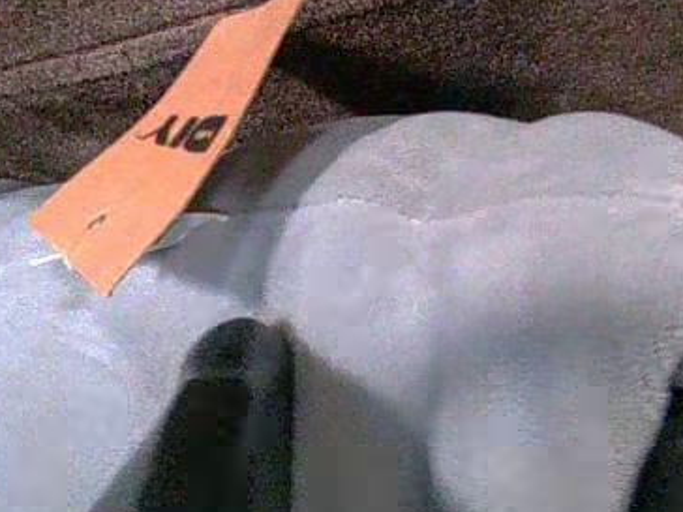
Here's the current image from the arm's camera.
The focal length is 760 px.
1. The spot at pixel (x=331, y=306) or the spot at pixel (x=588, y=377), farther from camera?
The spot at pixel (x=331, y=306)
2. Verify: the spot at pixel (x=318, y=392) has smaller depth from the camera than the spot at pixel (x=618, y=366). Write 1 for yes and 0 for no.
0
3. Give me the depth of the spot at pixel (x=638, y=497).
Approx. 7.0 cm
4. For this image, determine the depth of the spot at pixel (x=119, y=237).
Approx. 10.1 cm
5. depth from camera for the spot at pixel (x=667, y=441)
Approx. 6.8 cm
6. How far are the spot at pixel (x=667, y=441) and the spot at pixel (x=638, y=497) from each other?
Approx. 0.7 cm
